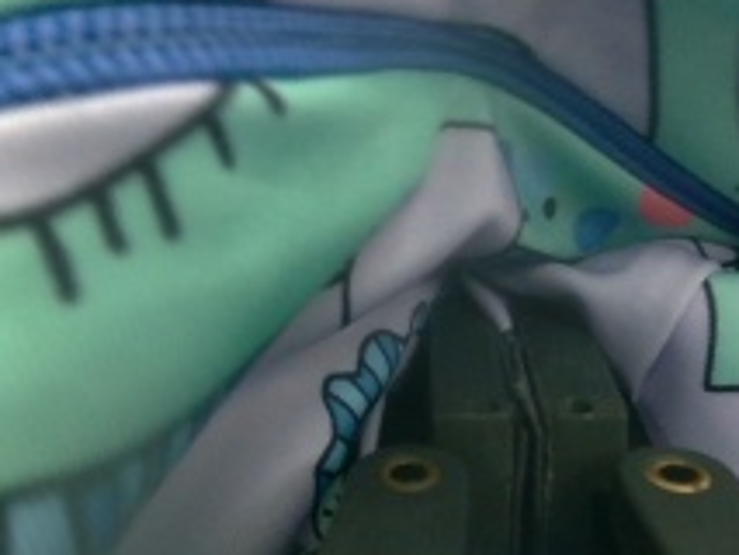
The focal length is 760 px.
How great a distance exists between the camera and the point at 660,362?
0.09 metres

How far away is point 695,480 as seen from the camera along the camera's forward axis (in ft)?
0.23

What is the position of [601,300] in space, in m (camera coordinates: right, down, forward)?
(0.029, 0.003, 0.092)

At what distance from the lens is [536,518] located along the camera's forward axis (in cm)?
7.7

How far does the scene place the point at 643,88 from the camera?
3.18 inches

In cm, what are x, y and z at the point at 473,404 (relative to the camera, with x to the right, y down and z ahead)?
(1.1, 1.4, 7.9)

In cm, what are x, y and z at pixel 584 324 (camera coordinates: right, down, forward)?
(2.8, 0.6, 9.4)

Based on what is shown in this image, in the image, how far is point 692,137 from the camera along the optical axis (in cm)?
8.4

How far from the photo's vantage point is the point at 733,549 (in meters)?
0.06

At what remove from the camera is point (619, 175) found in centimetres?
8.7

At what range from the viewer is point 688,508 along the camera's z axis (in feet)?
0.21

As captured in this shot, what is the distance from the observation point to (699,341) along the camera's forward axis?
0.09 meters
